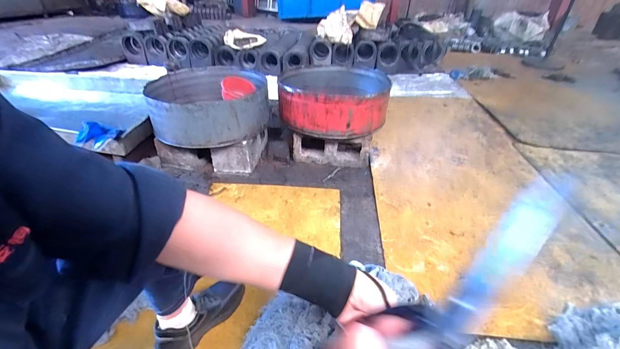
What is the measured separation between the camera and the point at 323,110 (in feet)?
4.132

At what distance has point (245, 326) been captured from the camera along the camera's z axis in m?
0.791

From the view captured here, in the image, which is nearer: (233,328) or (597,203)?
(233,328)

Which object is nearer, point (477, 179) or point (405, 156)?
point (477, 179)

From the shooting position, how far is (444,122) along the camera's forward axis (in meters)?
1.878

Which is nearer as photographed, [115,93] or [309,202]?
[309,202]

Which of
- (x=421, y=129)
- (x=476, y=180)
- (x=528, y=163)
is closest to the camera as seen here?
(x=476, y=180)

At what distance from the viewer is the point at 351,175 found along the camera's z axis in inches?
54.87

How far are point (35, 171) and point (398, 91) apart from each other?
2544 mm

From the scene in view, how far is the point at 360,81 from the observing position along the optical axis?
1.630 metres

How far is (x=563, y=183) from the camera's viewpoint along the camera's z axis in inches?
53.66

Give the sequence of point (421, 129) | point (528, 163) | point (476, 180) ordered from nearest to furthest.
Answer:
point (476, 180) → point (528, 163) → point (421, 129)

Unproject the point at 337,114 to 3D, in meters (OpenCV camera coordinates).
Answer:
(0.121, -0.260, 1.250)

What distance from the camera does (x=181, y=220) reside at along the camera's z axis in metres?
0.315

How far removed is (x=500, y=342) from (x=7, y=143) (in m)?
0.975

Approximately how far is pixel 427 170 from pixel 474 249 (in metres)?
0.471

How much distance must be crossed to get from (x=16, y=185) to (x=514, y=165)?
5.822ft

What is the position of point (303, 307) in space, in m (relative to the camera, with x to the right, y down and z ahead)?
(-0.017, 0.333, 0.730)

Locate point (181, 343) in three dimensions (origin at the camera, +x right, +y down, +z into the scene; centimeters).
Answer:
(-31.3, 41.2, 70.8)

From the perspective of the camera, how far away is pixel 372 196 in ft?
4.162

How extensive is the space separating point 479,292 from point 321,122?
2.847 feet

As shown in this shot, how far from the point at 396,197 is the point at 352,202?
19.3 centimetres

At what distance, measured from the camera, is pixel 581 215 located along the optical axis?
1.171 metres
